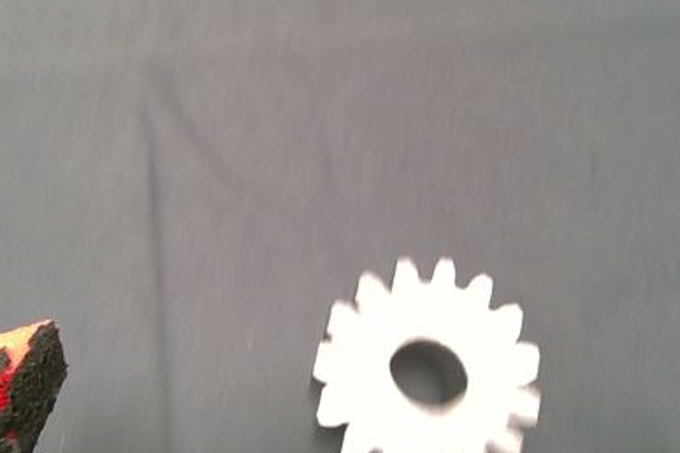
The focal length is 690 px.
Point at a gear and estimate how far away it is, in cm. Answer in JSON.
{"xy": [429, 439], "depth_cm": 13.9}
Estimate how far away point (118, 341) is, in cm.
15.4
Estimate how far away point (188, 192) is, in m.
0.17
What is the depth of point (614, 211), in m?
0.18
